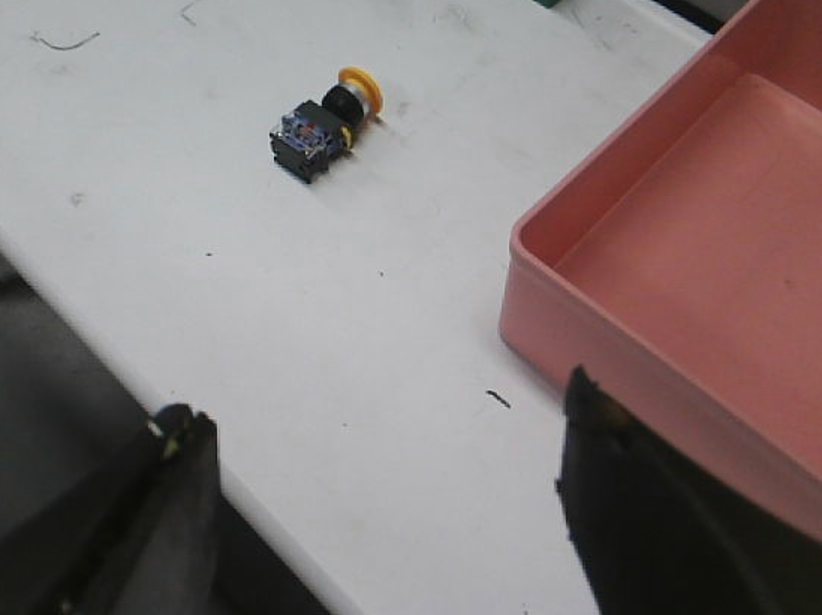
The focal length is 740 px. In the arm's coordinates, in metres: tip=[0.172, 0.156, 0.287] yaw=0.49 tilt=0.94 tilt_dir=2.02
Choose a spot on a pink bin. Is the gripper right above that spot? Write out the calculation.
Pink bin: pixel (683, 268)
Where the gripper would land: below the image
Offset right in the image ≈ 0.196 m
Offset up in the image ≈ 0.200 m
Image right, in the arm's axes = (cos(yaw), sin(yaw)) = (cos(0.49), sin(0.49)) = (0.882, 0.471)
Image up, in the arm's axes = (-sin(yaw), cos(yaw)) = (-0.471, 0.882)
Move = offset right × image right + offset up × image up = 0.196 × (0.882, 0.471) + 0.200 × (-0.471, 0.882) = (0.079, 0.269) m
Goal = tip + move = (0.172, 0.156) + (0.079, 0.269) = (0.251, 0.425) m
Length of the move = √(0.079² + 0.269²) = 0.280 m
Lined up (within 0.02 m)? 0.280 ≥ 0.02, so no
